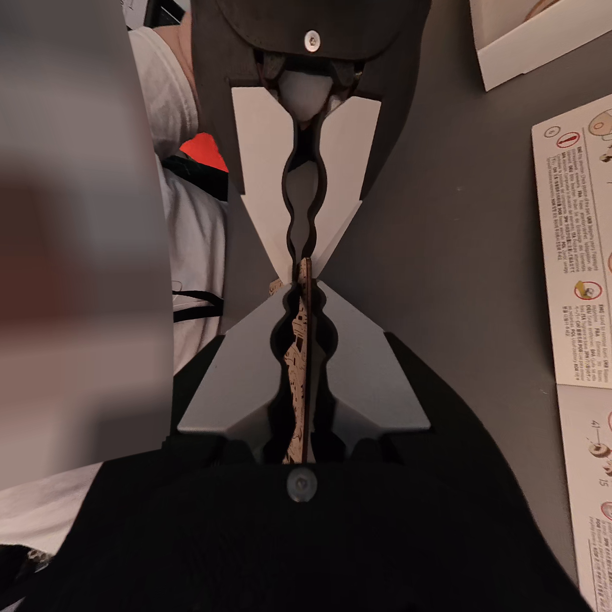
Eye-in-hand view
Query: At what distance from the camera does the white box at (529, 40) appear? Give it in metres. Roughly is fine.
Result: 0.14 m
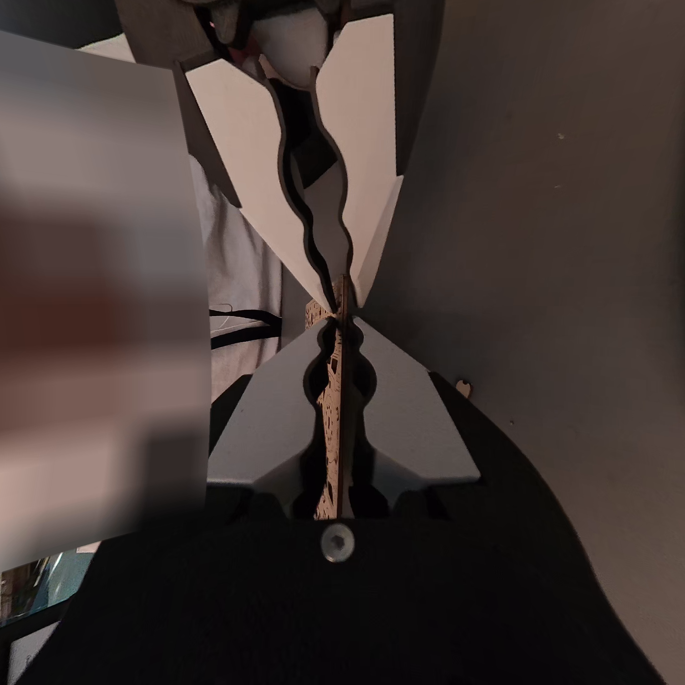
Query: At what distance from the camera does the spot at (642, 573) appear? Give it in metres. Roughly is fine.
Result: 0.10 m
